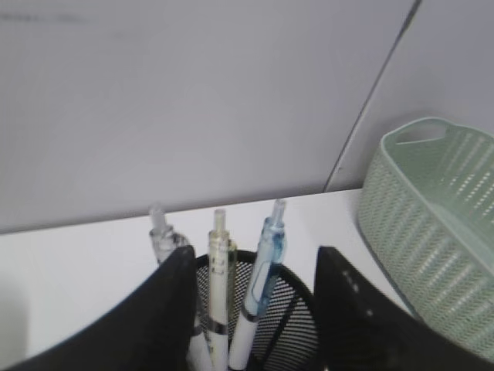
Turned upside down by a half turn, would the image show the basket near [426, 209] in its left half?
yes
To centre the basket near [426, 209] by trimming the frame, which side should I trim, right or left?
left
